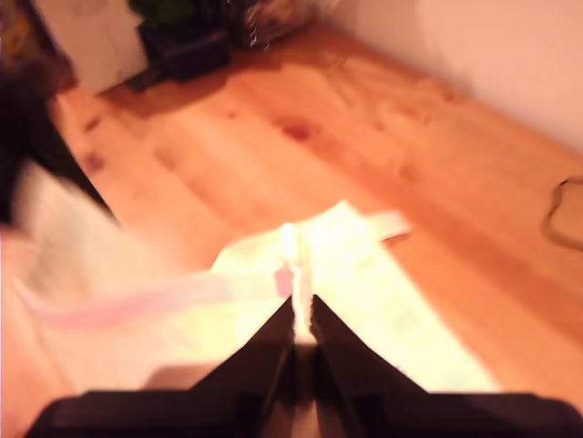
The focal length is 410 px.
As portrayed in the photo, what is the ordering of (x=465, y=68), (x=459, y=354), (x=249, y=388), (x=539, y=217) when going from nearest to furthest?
(x=249, y=388)
(x=459, y=354)
(x=539, y=217)
(x=465, y=68)

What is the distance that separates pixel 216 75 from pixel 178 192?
0.234 metres

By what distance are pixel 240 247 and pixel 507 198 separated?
28.3cm

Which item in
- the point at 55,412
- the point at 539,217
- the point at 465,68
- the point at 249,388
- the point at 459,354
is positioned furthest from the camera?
the point at 465,68

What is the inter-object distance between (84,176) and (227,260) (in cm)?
19.8

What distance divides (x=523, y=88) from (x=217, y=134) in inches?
14.65

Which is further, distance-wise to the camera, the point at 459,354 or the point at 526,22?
the point at 526,22

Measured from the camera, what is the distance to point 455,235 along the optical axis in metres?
0.408

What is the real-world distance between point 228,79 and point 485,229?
39.9 cm

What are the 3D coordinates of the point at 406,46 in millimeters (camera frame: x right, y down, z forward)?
(156, -246, 592)

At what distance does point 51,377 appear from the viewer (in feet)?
1.084

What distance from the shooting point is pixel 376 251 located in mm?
399

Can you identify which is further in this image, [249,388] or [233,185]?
[233,185]

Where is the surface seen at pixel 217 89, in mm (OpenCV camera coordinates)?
(-112, -181, 582)

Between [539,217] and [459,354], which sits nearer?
[459,354]

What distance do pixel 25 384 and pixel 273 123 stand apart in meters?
0.372

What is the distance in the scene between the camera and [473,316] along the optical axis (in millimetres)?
354

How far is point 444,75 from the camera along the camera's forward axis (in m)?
0.570

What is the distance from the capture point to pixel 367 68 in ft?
1.979

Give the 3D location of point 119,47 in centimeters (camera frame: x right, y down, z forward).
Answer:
(-24.8, -23.9, 58.3)

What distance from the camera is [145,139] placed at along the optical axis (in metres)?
0.517

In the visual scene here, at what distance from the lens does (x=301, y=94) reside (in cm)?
56.9

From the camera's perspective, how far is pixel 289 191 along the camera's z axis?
453 millimetres
